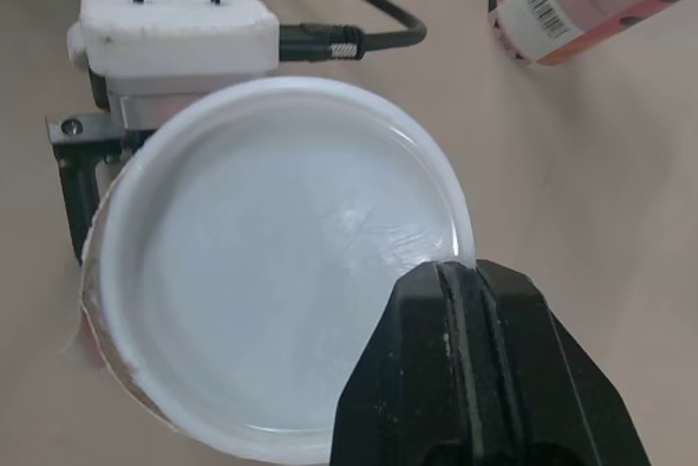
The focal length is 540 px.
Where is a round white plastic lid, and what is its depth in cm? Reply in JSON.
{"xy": [269, 217], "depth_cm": 10.0}
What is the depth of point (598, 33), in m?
0.30
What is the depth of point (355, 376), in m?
0.07
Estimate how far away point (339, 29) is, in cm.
17.2
